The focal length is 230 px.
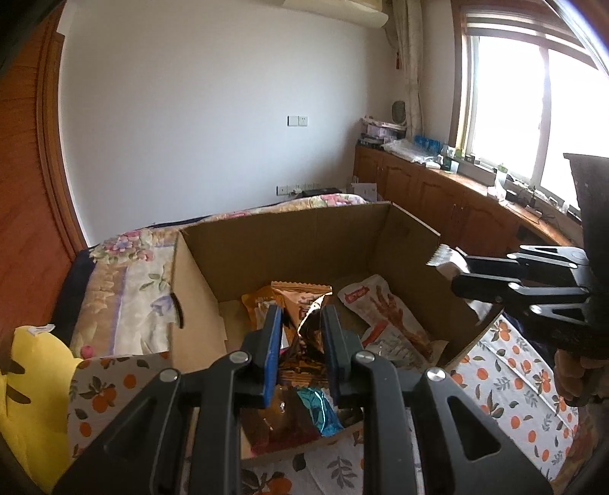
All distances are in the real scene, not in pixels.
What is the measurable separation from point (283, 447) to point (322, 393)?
63 millimetres

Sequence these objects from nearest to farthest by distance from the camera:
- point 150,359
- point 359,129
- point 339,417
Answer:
1. point 339,417
2. point 150,359
3. point 359,129

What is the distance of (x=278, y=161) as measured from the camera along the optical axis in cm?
181.7

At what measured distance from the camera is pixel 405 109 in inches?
68.00

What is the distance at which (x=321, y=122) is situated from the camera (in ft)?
5.77

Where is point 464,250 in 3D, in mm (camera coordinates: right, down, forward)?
(1024, -12, 1223)

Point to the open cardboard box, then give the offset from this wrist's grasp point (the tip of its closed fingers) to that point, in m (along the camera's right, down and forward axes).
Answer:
(289, 232), offset (-0.016, -0.060, 0.166)

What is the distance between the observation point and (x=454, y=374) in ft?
0.73

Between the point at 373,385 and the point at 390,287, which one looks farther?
the point at 390,287

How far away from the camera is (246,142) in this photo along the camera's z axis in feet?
5.34

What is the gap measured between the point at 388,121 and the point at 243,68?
145.9cm

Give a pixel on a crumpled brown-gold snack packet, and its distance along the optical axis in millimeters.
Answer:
(305, 324), 112 millimeters

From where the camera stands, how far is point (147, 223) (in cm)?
160.3

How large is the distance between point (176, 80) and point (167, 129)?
1.227 ft

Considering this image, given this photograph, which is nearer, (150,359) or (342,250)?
(150,359)

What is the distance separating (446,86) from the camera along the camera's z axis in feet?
4.08

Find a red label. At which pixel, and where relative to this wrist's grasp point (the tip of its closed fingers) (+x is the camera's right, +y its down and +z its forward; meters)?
[377,331], offset (0.092, 0.063, 0.137)

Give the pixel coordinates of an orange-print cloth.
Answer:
(506,381)

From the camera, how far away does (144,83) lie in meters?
1.02

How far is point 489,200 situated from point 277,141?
1574mm

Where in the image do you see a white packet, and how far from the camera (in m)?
[445, 263], 0.146 m

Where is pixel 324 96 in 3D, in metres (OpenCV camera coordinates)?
(0.176, -1.299, 1.631)
